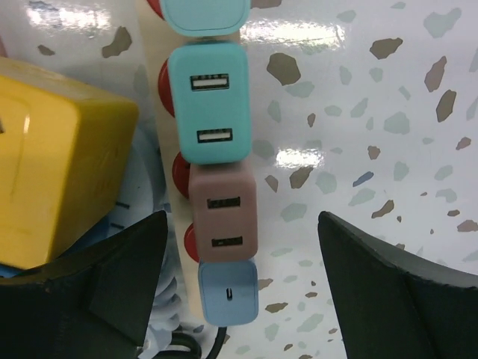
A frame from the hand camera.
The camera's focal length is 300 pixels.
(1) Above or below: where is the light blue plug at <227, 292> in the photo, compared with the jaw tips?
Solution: Below.
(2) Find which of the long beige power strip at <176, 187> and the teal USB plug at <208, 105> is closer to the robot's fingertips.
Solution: The long beige power strip.
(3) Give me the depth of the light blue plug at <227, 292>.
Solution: About 139 mm.
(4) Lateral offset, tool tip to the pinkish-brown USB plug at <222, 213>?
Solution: Left: 7 mm.
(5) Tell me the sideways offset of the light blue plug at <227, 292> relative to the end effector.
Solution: Left: 7 mm.
